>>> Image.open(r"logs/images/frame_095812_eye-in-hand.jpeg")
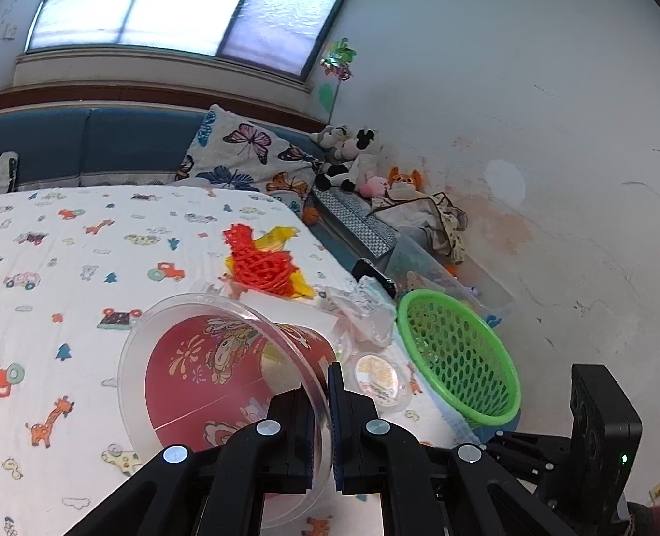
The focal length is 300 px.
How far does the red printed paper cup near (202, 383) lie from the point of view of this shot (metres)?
0.1 m

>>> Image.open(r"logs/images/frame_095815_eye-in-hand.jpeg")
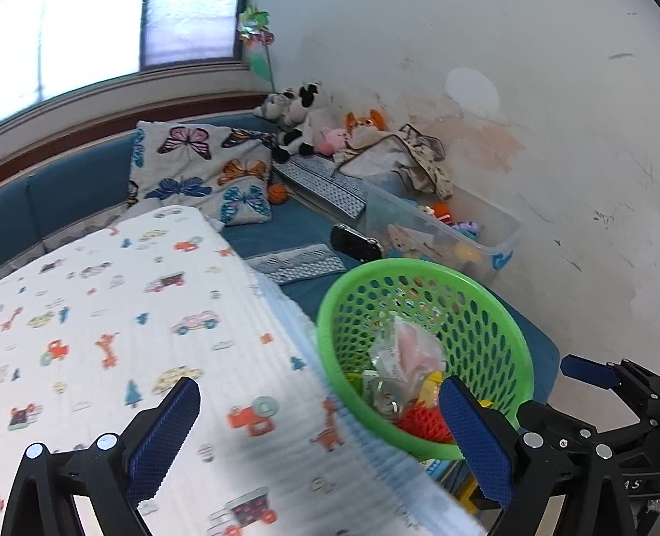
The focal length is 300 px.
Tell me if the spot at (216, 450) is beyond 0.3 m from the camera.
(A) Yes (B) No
B

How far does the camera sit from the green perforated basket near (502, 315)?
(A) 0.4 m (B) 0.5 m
A

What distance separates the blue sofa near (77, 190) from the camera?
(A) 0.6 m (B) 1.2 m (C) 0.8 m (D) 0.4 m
C

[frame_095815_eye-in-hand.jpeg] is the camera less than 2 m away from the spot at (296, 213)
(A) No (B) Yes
B

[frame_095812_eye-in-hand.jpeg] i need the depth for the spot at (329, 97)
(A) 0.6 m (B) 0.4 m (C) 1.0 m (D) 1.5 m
D

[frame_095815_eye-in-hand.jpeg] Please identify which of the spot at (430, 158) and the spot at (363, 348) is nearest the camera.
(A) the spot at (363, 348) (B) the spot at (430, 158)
A

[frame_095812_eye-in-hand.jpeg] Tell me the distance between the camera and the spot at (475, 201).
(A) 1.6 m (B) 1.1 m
B

